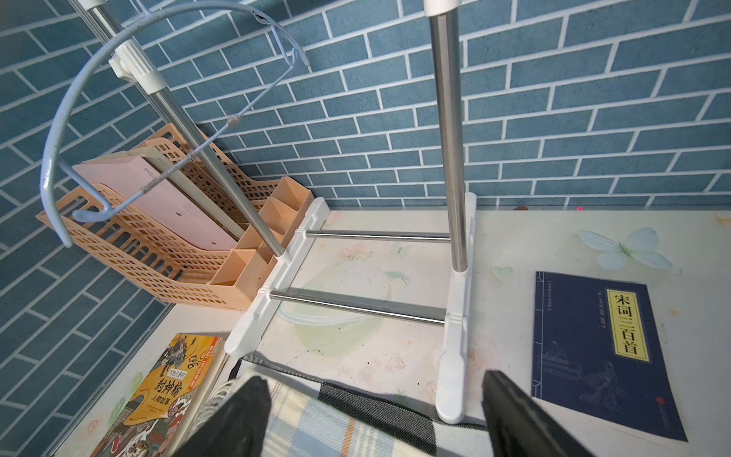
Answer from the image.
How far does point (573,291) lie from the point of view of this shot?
393 mm
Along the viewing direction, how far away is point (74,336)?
527 mm
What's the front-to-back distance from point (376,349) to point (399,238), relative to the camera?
138 mm
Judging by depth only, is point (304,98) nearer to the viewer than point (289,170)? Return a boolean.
true
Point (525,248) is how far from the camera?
470 mm
